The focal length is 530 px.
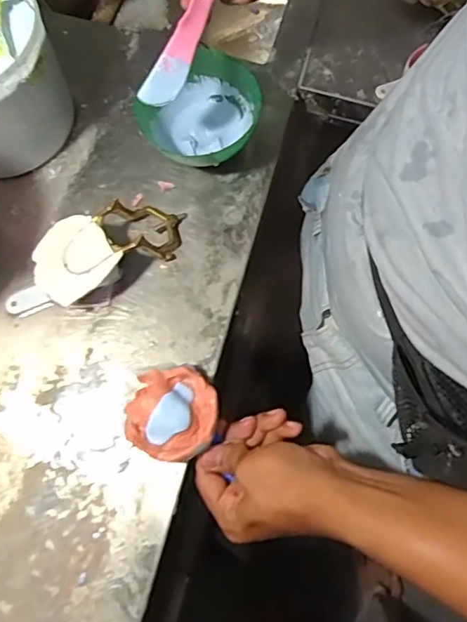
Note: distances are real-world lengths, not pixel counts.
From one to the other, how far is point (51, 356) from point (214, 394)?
6.11 inches

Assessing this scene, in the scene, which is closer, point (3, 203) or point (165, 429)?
point (165, 429)

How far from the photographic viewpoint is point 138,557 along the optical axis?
0.483 metres

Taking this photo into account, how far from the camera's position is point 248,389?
49.78 inches

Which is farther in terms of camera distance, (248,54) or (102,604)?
(248,54)

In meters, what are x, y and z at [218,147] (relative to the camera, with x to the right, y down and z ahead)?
(-0.016, -0.174, 0.534)

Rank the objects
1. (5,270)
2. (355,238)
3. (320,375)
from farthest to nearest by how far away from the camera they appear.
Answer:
1. (320,375)
2. (5,270)
3. (355,238)

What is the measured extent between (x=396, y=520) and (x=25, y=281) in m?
0.378

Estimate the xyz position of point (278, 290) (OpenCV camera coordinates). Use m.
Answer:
(0.111, -0.062, 1.298)

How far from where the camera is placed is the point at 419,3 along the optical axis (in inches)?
23.19

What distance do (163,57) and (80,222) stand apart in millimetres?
171

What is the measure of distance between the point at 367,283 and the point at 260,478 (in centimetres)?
16.8

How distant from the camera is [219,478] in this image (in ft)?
1.592

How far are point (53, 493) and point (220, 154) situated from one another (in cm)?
31.6

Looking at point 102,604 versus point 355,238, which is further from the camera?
point 102,604

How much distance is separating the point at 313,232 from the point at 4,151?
0.323 meters

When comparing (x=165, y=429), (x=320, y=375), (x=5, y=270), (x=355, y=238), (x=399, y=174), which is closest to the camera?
(x=399, y=174)

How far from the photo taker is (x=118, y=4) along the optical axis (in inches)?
36.16

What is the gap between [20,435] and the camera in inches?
19.79

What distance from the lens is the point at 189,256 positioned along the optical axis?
53.4cm

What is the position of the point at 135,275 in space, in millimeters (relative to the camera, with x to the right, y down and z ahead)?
(-95, -41, 535)

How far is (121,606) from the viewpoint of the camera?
0.477 m

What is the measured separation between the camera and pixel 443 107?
285 mm
